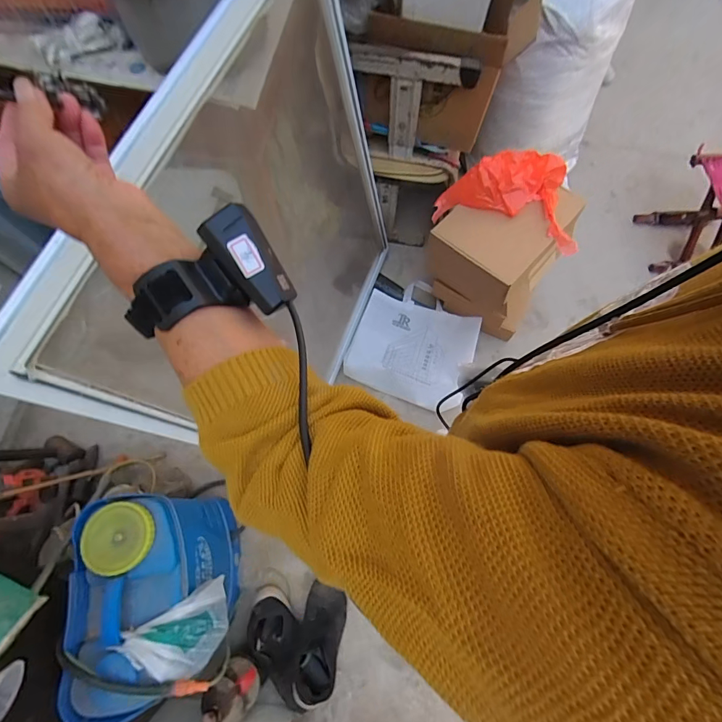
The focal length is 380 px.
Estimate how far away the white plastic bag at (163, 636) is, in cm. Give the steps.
Edge pixels: (111, 650), (224, 582)
Actual size ≈ 25.0 cm
Size in pixels = √((224 − 111)² + (650 − 582)²) = 132 px
Distance = focal length × actual size ÷ size in pixels = 380 × 25.0 ÷ 132 = 72.0 cm
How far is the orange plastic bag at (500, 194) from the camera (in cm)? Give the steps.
Edge pixels: (433, 214), (577, 249)
Actual size ≈ 38.6 cm
Size in pixels = √((577 − 433)² + (249 − 214)²) = 148 px
Distance = focal length × actual size ÷ size in pixels = 380 × 38.6 ÷ 148 = 99.1 cm
